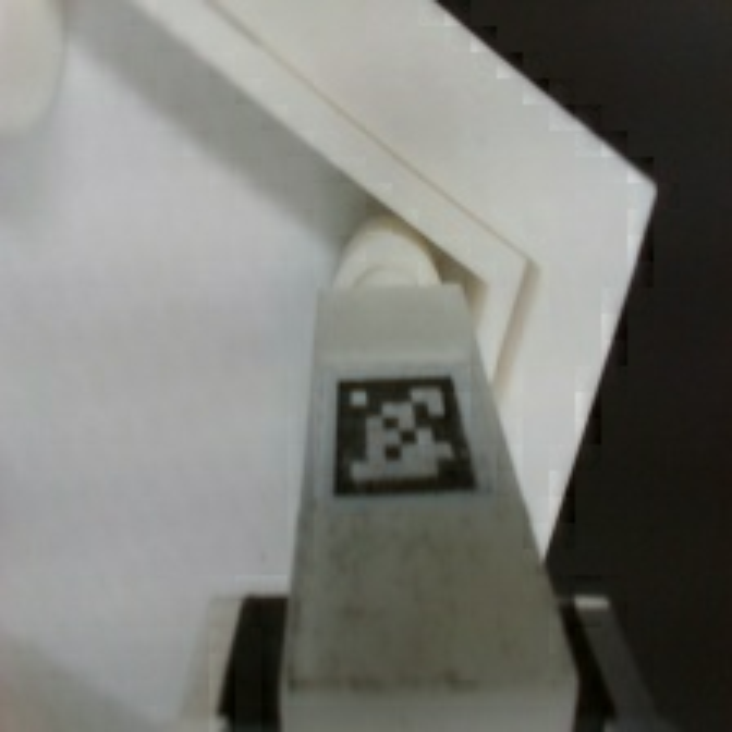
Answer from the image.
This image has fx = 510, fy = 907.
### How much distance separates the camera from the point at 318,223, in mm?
149 mm

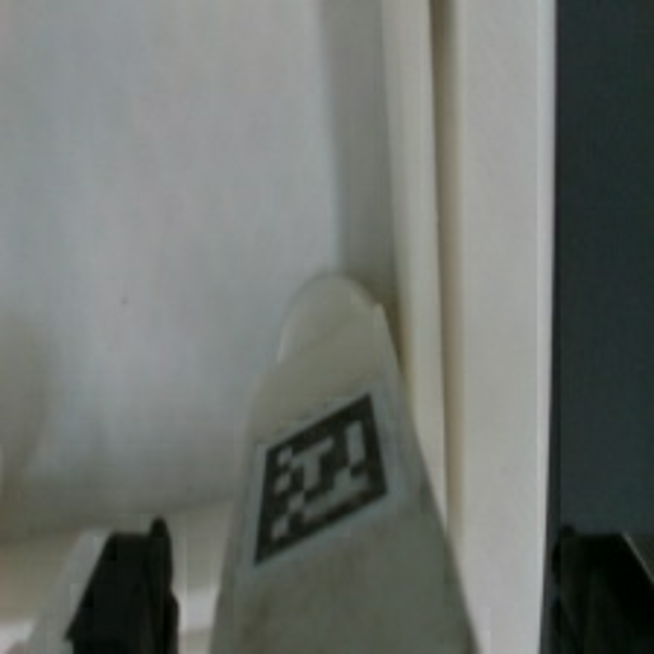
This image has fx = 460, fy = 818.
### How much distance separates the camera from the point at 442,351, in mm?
111 mm

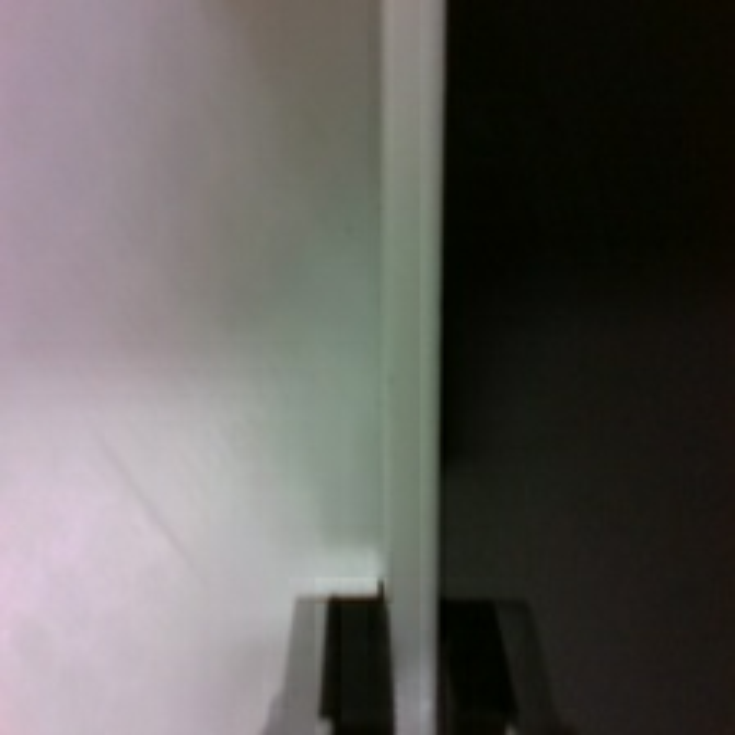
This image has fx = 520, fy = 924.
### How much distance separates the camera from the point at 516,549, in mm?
105 mm

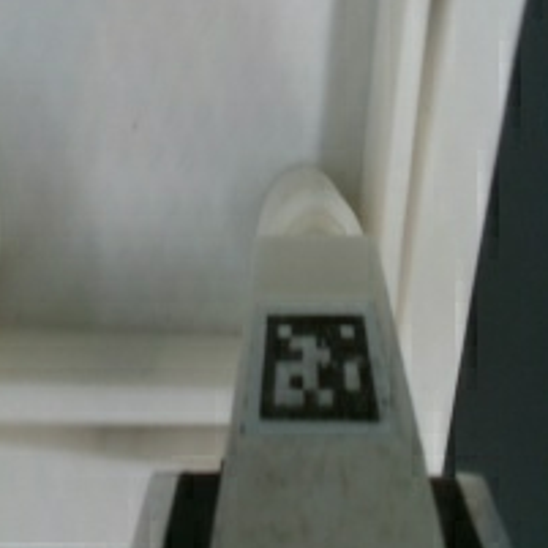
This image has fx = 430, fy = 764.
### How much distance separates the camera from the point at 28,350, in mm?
131 mm

